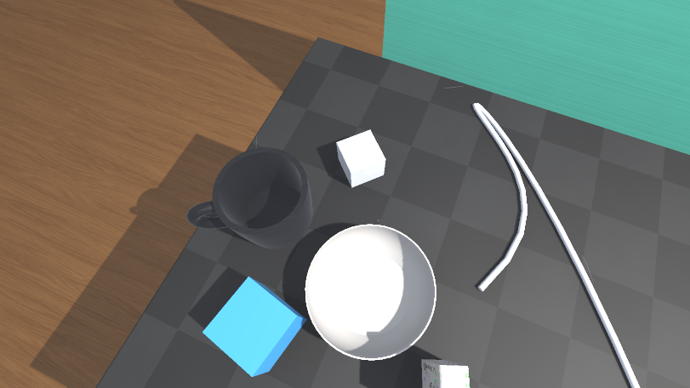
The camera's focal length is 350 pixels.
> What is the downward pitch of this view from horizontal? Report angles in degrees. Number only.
67
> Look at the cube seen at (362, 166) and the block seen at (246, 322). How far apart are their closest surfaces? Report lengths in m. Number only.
0.11
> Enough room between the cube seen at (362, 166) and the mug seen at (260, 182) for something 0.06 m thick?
no
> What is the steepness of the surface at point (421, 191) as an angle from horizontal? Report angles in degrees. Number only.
0
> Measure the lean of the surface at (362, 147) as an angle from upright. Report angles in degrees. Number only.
90
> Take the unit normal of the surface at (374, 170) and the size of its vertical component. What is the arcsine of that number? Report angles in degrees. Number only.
0
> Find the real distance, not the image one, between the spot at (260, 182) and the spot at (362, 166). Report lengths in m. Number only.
0.09
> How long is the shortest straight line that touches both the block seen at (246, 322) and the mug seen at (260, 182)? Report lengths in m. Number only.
0.03
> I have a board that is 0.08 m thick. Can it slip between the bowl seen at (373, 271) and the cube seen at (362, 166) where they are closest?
no
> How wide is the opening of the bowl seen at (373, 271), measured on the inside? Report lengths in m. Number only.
0.09
